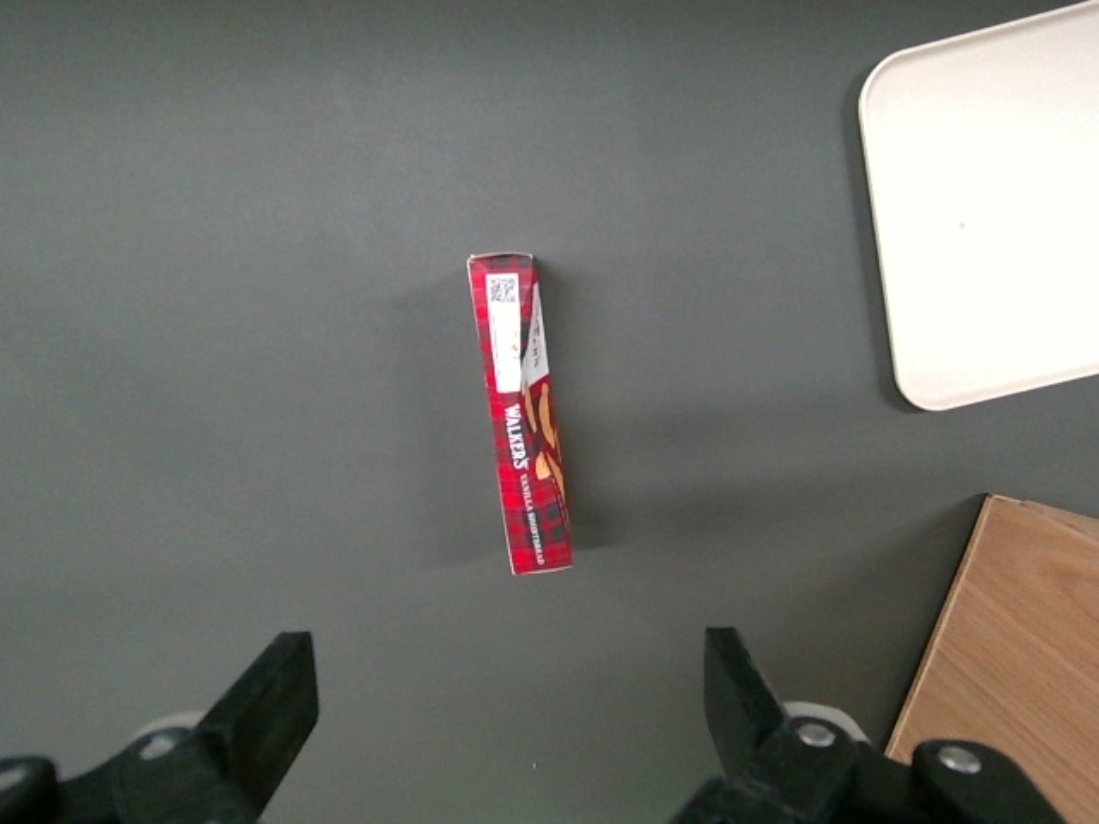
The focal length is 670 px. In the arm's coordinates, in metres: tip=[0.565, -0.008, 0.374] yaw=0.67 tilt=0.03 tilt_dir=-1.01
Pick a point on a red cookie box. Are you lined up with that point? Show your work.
Red cookie box: pixel (526, 412)
Where the gripper would land: (534, 419)
Gap right in the image ≈ -0.005 m
Gap up in the image ≈ 0.005 m
Image right, in the arm's axes = (cos(yaw), sin(yaw)) = (cos(0.67), sin(0.67)) = (0.784, 0.621)
Image up, in the arm's axes = (-sin(yaw), cos(yaw)) = (-0.621, 0.784)
Move = gap right × image right + gap up × image up = -0.005 × (0.784, 0.621) + 0.005 × (-0.621, 0.784) = (-0.007, 0.001) m
Goal = tip + move = (0.565, -0.008) + (-0.007, 0.001) = (0.558, -0.007) m
Distance to move = √((-0.007)² + 0.001²) = 0.007 m
Lined up (within 0.02 m)? 0.007 < 0.02, so yes
